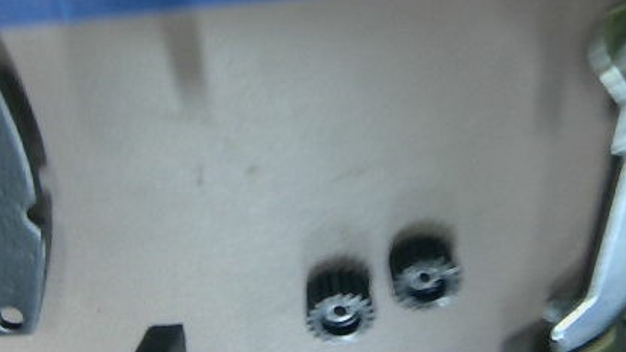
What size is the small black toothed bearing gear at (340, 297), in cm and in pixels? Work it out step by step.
Physical size ≈ 2.3 cm
Edges: (340, 268), (340, 340)
Size in pixels = 340 − 268 = 72 px
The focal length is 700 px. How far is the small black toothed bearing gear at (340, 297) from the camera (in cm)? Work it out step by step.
Distance from the camera = focal length × physical size ÷ size in pixels = 700 × 2.3 ÷ 72 = 22.4 cm
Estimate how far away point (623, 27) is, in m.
0.168
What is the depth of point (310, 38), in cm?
17.9
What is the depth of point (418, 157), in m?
0.201
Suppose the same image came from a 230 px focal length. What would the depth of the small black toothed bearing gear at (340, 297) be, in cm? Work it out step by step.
Distance from the camera = focal length × physical size ÷ size in pixels = 230 × 2.3 ÷ 72 = 7.3 cm
